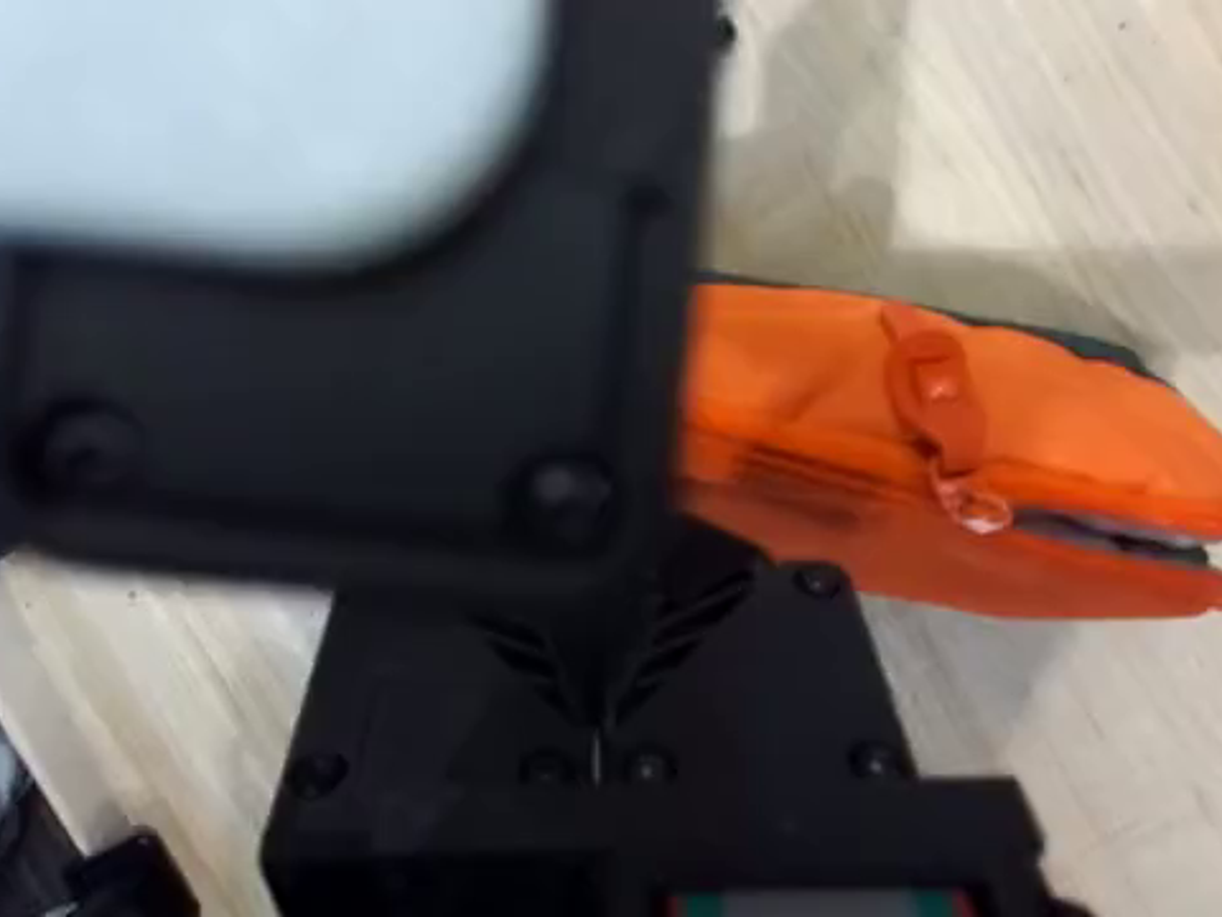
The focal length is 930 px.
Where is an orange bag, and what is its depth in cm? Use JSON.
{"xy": [935, 454], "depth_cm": 20.0}
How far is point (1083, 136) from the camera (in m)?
0.270
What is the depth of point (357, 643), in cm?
10.8
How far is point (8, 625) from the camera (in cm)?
38.9
